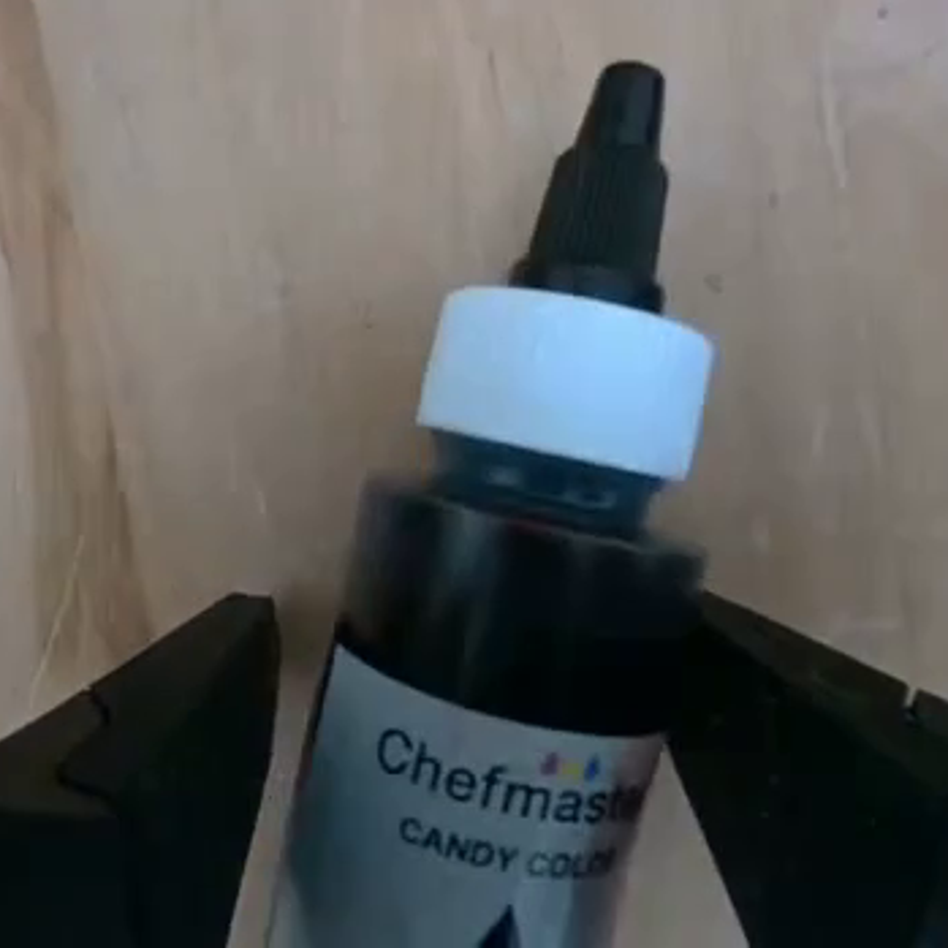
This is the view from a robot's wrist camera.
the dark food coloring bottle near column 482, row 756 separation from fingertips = 3 cm
